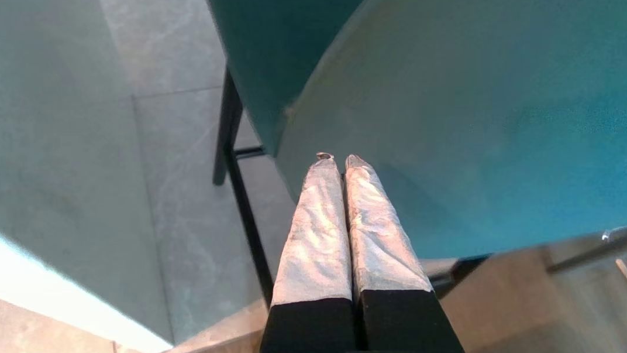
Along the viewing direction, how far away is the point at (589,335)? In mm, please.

Approx. 869 mm.

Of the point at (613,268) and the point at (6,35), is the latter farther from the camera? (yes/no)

No.

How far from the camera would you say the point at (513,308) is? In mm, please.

Approx. 865 mm.

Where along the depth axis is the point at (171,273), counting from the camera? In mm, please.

Approx. 754 mm.

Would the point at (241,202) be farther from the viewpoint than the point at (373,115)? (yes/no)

Yes.

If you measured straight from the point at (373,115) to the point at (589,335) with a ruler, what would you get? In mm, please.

Approx. 1018 mm.

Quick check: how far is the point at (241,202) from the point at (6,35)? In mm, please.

Approx. 459 mm.

